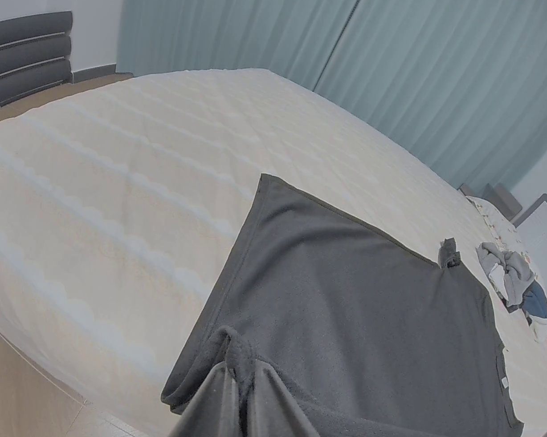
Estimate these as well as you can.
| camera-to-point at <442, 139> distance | 56.4 inches |
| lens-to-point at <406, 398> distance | 7.5 inches |
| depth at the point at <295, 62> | 55.3 inches |
